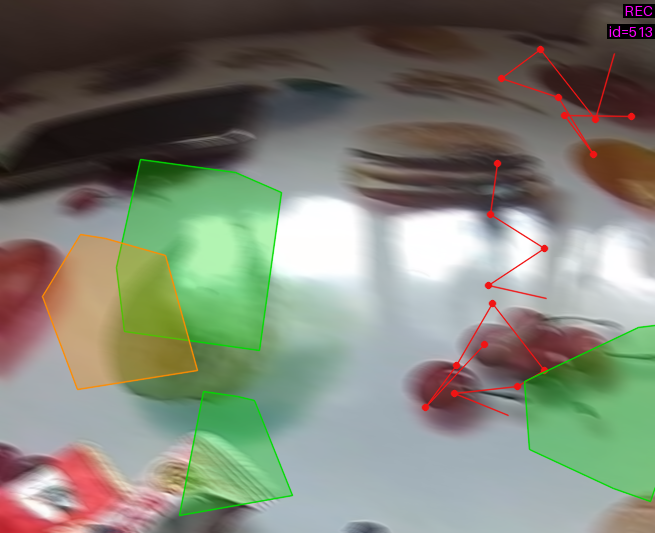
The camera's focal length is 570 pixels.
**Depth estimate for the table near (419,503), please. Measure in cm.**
14.0 centimeters

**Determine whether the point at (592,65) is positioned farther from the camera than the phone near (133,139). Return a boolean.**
true

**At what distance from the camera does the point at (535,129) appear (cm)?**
28.9 centimeters

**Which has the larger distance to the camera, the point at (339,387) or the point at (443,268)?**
the point at (443,268)

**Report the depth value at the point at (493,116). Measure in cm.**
30.2 centimeters

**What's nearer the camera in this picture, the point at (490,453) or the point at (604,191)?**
the point at (490,453)

